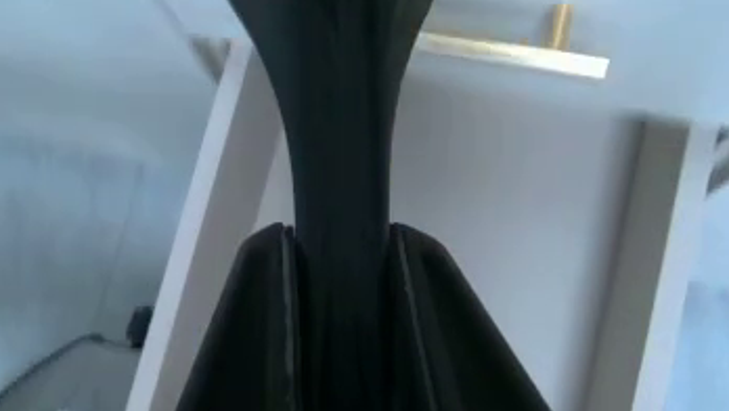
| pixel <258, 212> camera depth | 62 centimeters. |
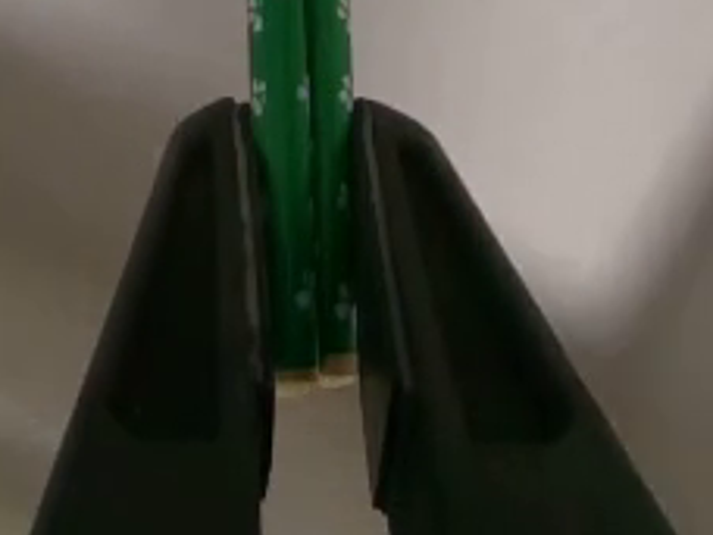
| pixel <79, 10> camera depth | 33 centimeters. |
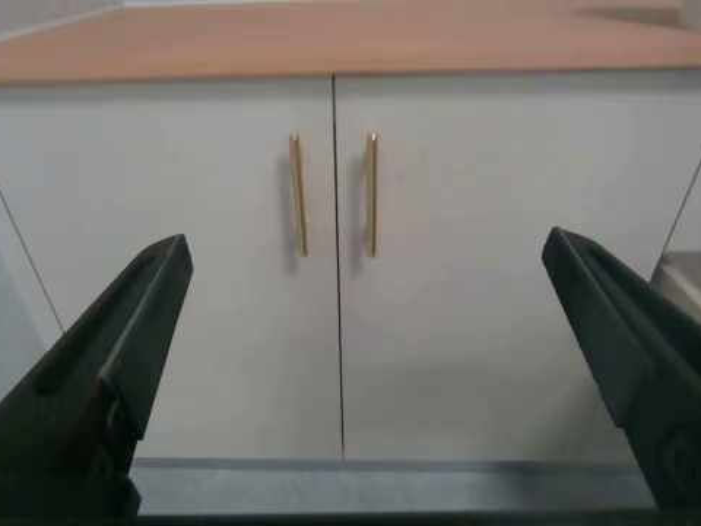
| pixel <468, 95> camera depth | 46 centimeters. |
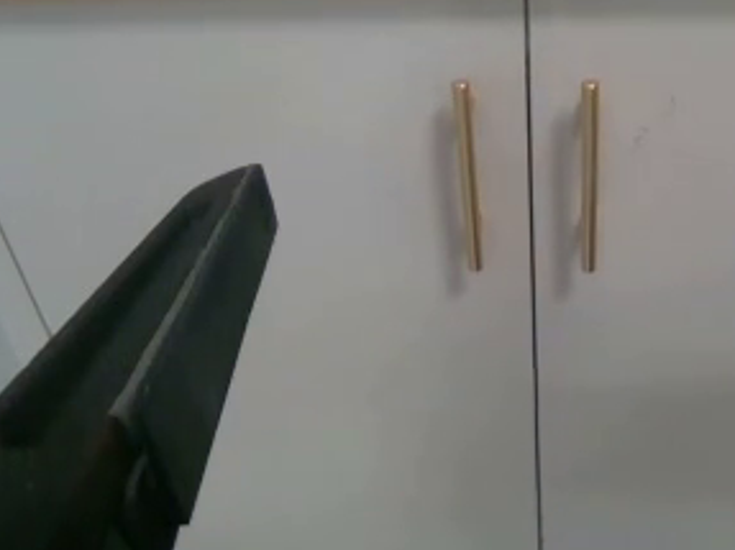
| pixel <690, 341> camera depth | 61 centimeters. |
